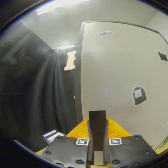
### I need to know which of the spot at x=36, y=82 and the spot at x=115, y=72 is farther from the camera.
the spot at x=36, y=82

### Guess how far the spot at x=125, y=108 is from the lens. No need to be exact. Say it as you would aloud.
one hundred thirty-five millimetres

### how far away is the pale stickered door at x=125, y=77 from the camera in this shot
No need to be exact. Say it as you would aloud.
one hundred forty-five millimetres

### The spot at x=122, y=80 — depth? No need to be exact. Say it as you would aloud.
one hundred forty-six millimetres

